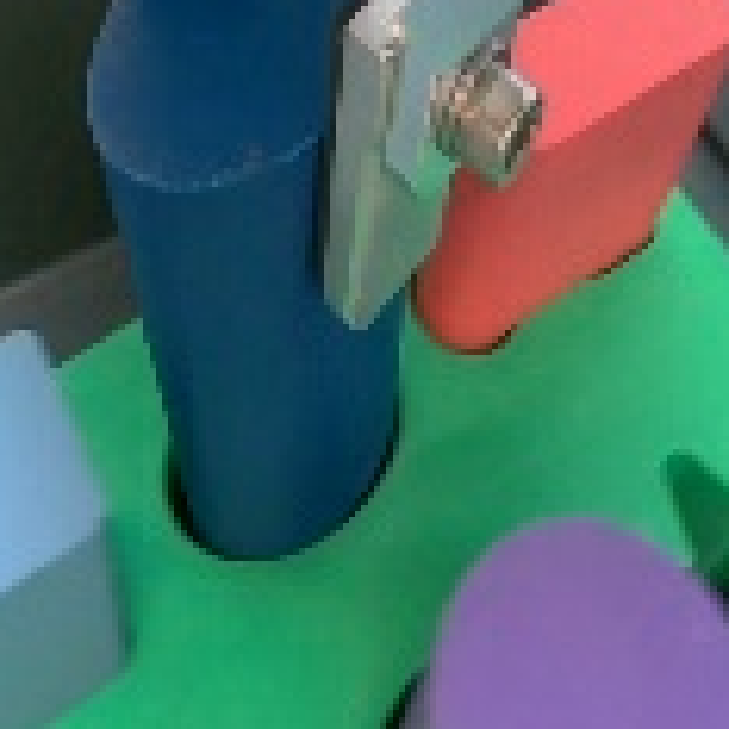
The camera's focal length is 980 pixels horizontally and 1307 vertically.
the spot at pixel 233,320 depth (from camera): 14 cm
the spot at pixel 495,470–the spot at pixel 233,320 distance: 9 cm
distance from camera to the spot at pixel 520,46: 20 cm
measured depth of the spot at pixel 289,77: 13 cm
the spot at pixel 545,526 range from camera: 16 cm
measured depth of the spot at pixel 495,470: 22 cm
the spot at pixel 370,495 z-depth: 21 cm
